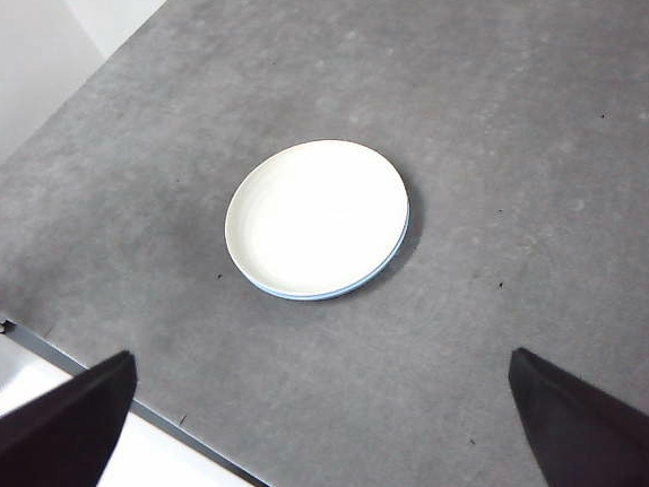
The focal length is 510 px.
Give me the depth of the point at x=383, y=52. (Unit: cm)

71.4

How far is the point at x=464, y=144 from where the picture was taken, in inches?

23.2

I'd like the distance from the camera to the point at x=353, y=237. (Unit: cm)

54.3

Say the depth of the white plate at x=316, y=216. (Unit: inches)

22.5

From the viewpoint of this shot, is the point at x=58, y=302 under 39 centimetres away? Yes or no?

No

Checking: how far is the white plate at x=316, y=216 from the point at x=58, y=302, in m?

0.330

